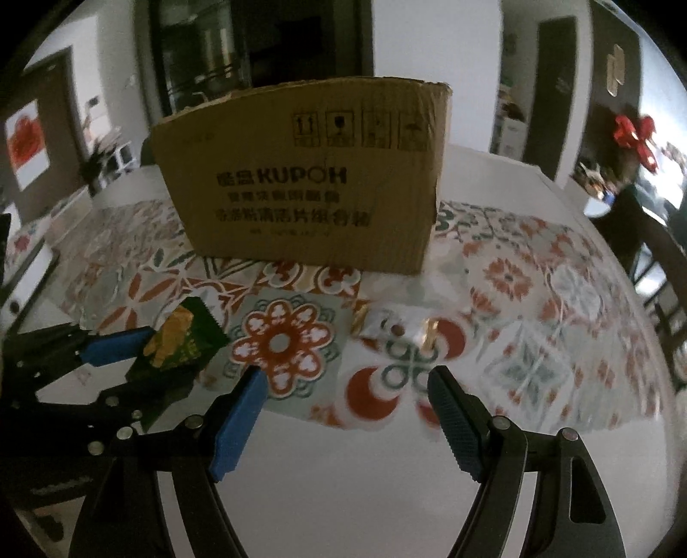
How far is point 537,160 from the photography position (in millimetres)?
2111

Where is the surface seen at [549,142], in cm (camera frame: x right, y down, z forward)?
(209.7, -159.5, 179.8)

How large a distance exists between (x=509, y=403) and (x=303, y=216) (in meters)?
0.20

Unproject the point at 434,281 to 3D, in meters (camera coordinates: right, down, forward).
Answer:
(0.073, -0.011, 0.215)

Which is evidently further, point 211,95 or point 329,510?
point 211,95

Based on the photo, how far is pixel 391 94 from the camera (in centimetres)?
11.3

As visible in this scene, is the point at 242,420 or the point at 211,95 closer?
the point at 242,420

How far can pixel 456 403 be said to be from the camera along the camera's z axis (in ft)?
0.28

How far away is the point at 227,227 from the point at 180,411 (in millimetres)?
157

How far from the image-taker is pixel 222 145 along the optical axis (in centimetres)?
15.0

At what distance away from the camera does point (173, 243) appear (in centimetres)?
28.0

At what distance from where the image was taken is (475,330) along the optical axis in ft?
0.59

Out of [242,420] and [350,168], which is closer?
[242,420]

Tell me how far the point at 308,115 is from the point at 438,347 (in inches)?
6.78

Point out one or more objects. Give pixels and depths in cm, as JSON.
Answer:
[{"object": "patterned tile-print tablecloth", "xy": [515, 275], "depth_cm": 21.7}]

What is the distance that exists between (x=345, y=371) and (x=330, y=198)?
11.6 cm

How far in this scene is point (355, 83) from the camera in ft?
0.36

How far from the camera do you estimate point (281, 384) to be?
15.9 cm
